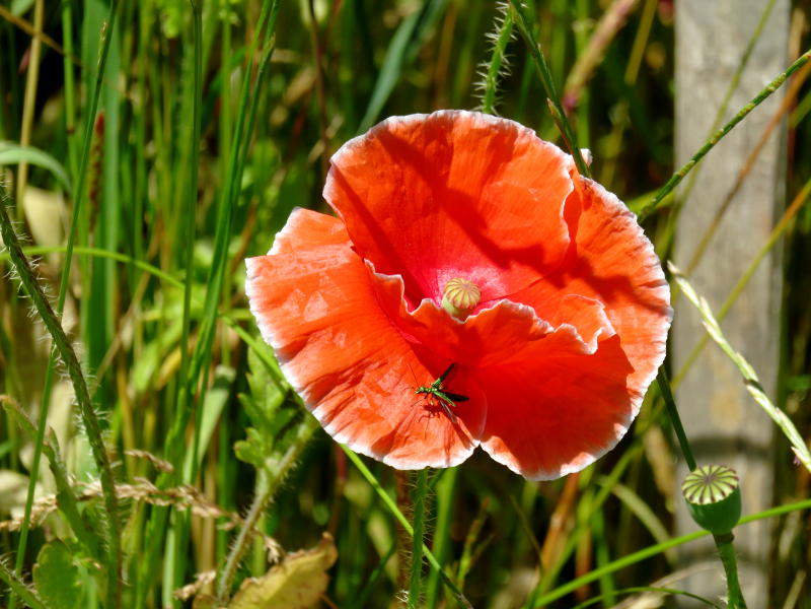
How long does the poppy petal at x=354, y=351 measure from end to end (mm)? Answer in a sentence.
In the real world, the longest dimension of the poppy petal at x=354, y=351 is about 47 millimetres.
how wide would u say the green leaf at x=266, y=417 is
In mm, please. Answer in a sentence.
The green leaf at x=266, y=417 has a width of 11 millimetres.
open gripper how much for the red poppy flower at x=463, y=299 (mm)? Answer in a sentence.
The breadth of the red poppy flower at x=463, y=299 is about 75 millimetres.
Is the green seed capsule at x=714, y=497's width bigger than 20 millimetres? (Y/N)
N
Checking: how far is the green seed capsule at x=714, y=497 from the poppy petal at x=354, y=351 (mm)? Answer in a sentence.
The 3D distance between the green seed capsule at x=714, y=497 and the poppy petal at x=354, y=351 comes to 65 millimetres.
